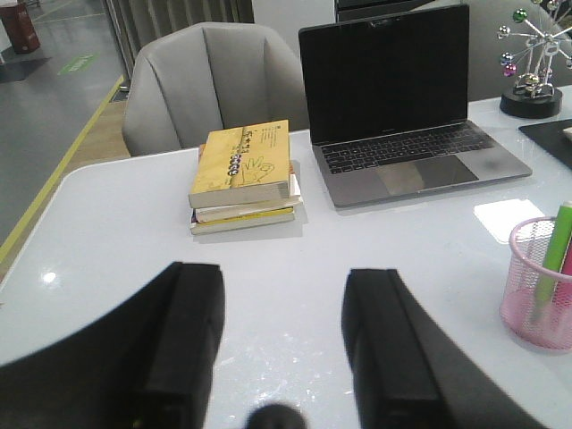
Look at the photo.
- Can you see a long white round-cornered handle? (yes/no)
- No.
- If you measured from the camera, would the surface at (232, 118) or the laptop at (403, 117) be closer?
- The laptop at (403, 117).
- Tell me how far it is between the surface at (157, 261) and the surface at (26, 372). I need it in centimeters.
- 55.8 centimetres.
- Camera distance of the surface at (519, 350) in centimeters?
- 42.5 centimetres.
